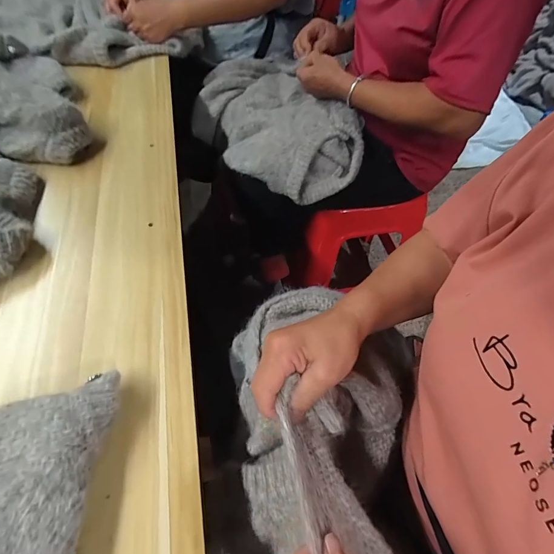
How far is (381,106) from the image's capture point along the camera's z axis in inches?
23.69

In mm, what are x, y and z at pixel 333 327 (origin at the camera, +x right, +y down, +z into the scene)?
(47, 41, 279)

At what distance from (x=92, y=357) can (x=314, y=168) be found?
500mm

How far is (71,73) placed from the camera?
70.5 cm

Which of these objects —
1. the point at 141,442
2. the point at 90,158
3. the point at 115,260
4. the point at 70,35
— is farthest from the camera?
the point at 70,35

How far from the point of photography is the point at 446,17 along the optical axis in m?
0.484

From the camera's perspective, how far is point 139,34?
2.407 ft

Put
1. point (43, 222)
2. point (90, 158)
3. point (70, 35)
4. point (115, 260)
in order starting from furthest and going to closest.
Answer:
point (70, 35)
point (90, 158)
point (43, 222)
point (115, 260)

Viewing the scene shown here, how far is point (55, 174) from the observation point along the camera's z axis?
20.37 inches

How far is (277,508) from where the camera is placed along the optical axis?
0.326 meters

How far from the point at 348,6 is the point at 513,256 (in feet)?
8.892

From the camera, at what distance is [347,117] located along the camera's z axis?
65.5 cm

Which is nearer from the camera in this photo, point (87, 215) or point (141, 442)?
point (141, 442)

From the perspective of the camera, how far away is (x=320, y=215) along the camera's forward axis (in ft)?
2.673

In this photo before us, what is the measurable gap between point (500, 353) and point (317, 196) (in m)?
0.497

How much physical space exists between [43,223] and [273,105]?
0.515 meters

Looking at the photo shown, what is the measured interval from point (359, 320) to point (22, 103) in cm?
53.2

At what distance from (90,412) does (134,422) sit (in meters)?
0.043

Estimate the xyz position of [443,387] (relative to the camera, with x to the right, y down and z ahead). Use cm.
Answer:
(12.3, 8.1, 25.1)

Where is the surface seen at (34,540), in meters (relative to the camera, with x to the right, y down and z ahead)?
(-0.168, 0.183, 0.247)

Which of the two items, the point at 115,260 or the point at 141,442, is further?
the point at 115,260

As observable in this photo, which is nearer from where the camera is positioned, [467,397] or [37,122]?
[467,397]

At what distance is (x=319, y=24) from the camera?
2.193ft
